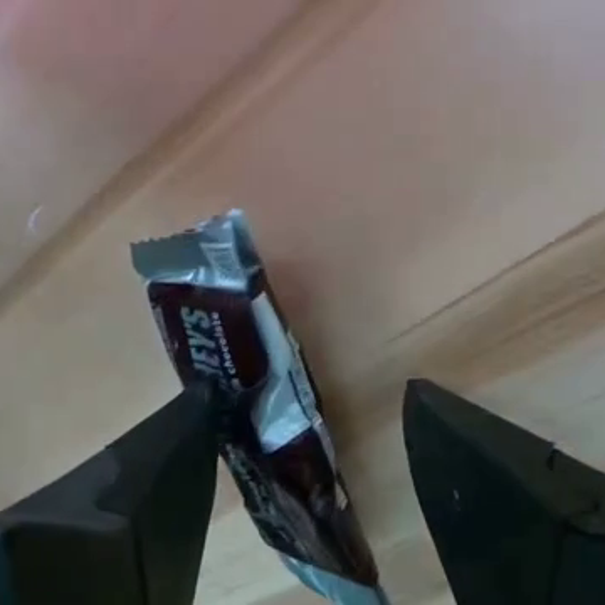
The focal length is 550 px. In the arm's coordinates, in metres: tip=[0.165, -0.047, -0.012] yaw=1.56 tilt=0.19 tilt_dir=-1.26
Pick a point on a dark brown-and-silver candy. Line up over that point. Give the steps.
Dark brown-and-silver candy: at (259, 387)
Spot straight below the gripper: (314, 402)
Gap right in the picture: about -0.008 m
Gap up in the picture: about 0.011 m
Picture right, in the arm's axes = (cos(yaw), sin(yaw)) = (cos(1.56), sin(1.56)) = (0.011, 1.000)
Picture up, in the arm's axes = (-sin(yaw), cos(yaw)) = (-1.000, 0.011)
Move = gap right * picture right + gap up * picture up = -0.008 * (0.011, 1.000) + 0.011 * (-1.000, 0.011) = (-0.011, -0.008) m
Target = tip + move = (0.165, -0.047) + (-0.011, -0.008) = (0.154, -0.055) m
Distance to move = sqrt((-0.011)^2 + (-0.008)^2) = 0.014 m
Already lined up (within 0.02 m)? 0.014 < 0.02, so yes
